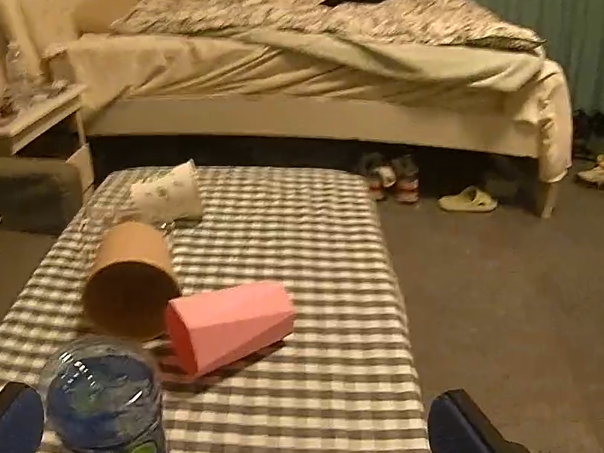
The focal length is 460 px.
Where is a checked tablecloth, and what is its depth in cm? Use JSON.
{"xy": [299, 427], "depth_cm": 33.0}
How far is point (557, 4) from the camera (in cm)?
226.9
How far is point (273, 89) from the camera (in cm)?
150.1
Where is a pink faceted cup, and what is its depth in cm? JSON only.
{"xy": [231, 326], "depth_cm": 35.7}
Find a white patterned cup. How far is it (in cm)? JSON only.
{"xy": [167, 192], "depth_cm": 55.0}
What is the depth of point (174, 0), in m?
1.648
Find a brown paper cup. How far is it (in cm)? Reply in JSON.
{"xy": [130, 288], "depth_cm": 44.1}
